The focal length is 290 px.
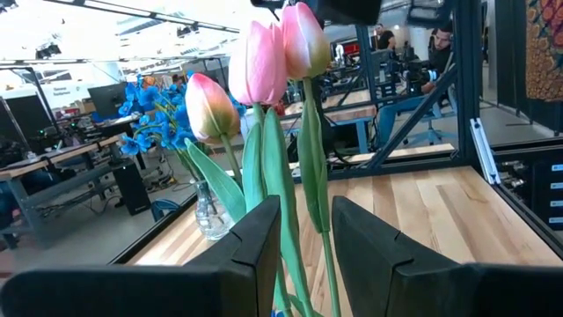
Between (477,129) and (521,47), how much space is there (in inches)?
140.98

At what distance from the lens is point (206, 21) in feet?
14.700

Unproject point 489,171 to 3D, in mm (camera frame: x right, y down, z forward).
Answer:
(430, 21, 589)

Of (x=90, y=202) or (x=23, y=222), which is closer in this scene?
(x=23, y=222)

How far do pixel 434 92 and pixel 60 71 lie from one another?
15.725 feet

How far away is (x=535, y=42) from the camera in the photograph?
2.964 meters

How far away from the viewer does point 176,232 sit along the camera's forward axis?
0.672 metres

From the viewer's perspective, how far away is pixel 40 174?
307.5 cm

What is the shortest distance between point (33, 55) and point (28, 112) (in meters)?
0.821

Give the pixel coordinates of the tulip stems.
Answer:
(303, 177)

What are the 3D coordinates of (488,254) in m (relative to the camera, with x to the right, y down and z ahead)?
(0.288, 0.132, 0.396)

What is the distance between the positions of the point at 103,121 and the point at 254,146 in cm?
448.9

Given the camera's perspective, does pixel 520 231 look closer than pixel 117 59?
Yes

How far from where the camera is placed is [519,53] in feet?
10.503

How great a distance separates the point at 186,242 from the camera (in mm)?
620

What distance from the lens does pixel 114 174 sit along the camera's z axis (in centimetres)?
332.8

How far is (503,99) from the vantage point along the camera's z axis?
3.643 meters

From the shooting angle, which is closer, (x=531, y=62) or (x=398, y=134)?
(x=398, y=134)
